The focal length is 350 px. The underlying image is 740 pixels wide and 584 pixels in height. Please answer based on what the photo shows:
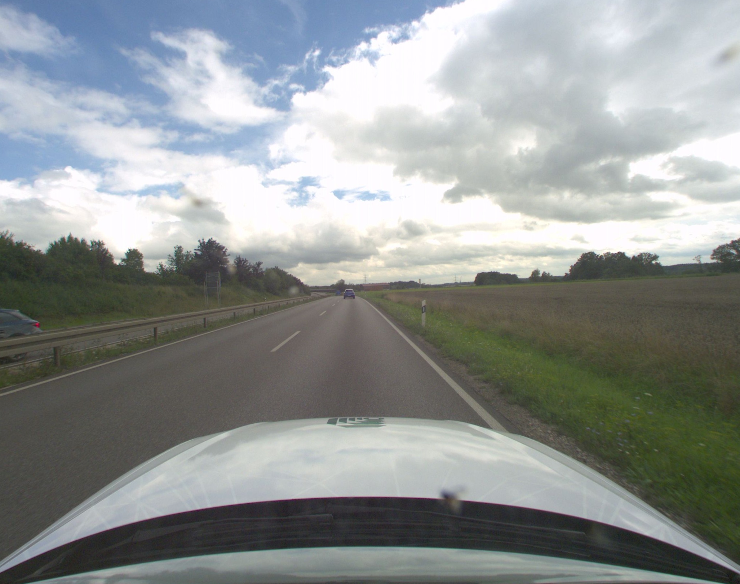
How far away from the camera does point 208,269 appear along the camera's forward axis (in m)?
53.0

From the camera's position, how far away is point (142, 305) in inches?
1516

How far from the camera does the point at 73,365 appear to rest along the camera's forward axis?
7.55 meters

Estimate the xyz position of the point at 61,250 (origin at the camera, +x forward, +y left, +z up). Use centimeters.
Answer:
(4105, 3824, 509)

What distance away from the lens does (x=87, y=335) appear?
327 inches

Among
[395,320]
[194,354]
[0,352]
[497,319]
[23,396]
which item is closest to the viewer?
[23,396]

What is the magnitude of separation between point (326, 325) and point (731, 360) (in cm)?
1137

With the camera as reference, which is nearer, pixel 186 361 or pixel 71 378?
pixel 71 378

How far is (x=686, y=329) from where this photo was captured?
29.0 feet

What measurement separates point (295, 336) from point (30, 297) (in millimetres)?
29708

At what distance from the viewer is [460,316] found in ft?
59.0

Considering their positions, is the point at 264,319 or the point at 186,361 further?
the point at 264,319

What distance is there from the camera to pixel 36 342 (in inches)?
274

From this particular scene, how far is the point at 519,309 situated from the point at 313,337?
9.80 metres

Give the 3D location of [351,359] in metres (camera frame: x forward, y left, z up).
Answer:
(7.50, 0.43, -1.41)

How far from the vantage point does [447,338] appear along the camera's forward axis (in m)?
9.38

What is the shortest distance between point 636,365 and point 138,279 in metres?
55.9

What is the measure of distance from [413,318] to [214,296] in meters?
49.0

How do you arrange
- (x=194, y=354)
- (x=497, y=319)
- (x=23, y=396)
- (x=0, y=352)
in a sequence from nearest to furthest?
(x=23, y=396) → (x=0, y=352) → (x=194, y=354) → (x=497, y=319)

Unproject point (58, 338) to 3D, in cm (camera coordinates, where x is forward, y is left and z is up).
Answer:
(743, 697, -102)

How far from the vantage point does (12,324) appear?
27.6 ft

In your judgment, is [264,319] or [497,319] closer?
[497,319]

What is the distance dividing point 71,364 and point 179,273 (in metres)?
49.4
